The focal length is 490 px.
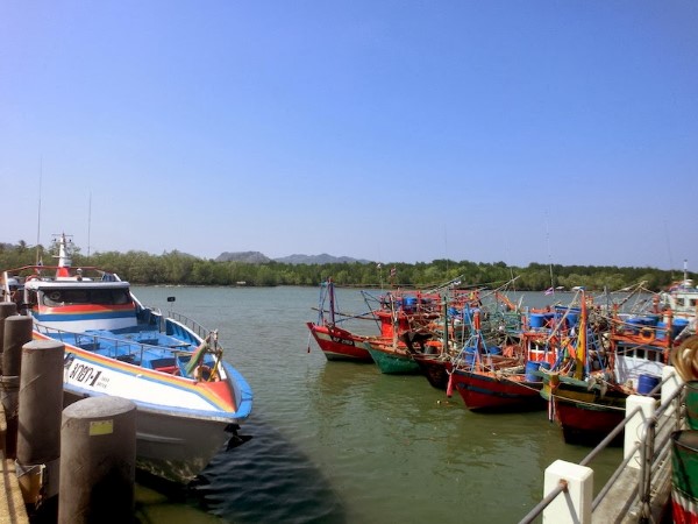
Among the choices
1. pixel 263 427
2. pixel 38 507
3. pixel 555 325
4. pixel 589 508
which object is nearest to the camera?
pixel 589 508

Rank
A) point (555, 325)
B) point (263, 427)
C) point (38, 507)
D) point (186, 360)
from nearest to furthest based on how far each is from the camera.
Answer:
point (38, 507) < point (186, 360) < point (263, 427) < point (555, 325)

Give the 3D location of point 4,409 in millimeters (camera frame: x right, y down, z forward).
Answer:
(-7615, 3249, 10797)

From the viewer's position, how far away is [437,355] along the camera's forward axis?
22.9 m

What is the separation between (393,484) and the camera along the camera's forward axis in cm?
1167

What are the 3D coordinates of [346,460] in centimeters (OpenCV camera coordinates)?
(-8, 529, 1303)

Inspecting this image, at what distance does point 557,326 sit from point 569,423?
3460mm

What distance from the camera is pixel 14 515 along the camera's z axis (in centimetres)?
666

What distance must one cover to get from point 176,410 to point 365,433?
749 centimetres

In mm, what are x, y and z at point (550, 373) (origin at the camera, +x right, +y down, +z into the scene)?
(6349, 3495, 15383)

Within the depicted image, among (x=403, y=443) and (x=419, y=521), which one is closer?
(x=419, y=521)

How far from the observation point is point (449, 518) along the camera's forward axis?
33.8 feet

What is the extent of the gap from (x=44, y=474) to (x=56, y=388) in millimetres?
1488

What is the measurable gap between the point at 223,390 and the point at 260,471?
316 cm

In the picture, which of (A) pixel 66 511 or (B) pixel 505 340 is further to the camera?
(B) pixel 505 340

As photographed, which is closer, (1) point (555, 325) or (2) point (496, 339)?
(1) point (555, 325)

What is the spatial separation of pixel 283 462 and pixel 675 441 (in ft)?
31.2

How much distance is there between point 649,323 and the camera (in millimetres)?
16922

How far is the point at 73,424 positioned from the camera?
19.0 feet

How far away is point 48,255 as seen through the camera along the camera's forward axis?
7825cm

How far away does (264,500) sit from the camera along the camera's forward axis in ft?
34.4

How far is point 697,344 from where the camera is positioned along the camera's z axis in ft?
24.3

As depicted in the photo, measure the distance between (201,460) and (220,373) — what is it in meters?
1.85
